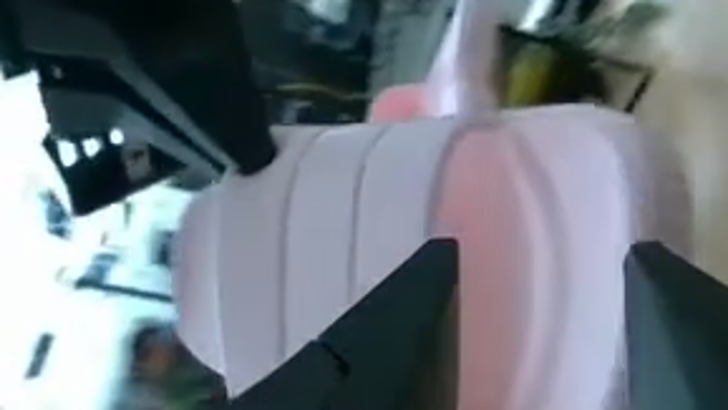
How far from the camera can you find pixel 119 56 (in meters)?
0.23

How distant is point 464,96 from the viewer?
496mm

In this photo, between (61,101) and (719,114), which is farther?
(719,114)

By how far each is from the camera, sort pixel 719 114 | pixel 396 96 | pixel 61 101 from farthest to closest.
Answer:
pixel 396 96 > pixel 719 114 > pixel 61 101

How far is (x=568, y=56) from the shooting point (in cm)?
72.3

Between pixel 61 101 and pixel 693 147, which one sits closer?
pixel 61 101

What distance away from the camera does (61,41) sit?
236mm

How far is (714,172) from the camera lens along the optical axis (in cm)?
51.7

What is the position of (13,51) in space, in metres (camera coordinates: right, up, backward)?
(-0.100, 0.045, -0.250)

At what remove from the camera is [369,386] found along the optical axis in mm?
68

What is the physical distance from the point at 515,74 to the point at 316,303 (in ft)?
1.92

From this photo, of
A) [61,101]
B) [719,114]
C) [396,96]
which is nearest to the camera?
[61,101]

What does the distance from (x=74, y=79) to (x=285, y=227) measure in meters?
0.10

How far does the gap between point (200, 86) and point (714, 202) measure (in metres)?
0.40

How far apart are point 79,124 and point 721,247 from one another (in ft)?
1.27

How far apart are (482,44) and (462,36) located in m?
0.01

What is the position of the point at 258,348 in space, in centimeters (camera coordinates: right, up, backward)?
(-2.4, -3.3, -20.1)

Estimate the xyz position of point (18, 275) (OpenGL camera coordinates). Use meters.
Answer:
(-1.665, -0.332, -4.296)

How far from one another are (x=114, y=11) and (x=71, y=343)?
440.7 cm

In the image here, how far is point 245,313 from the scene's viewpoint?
0.662 feet

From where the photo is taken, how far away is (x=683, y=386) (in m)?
0.08

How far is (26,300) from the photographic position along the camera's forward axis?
14.138 ft

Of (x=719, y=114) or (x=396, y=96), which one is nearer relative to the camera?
(x=719, y=114)
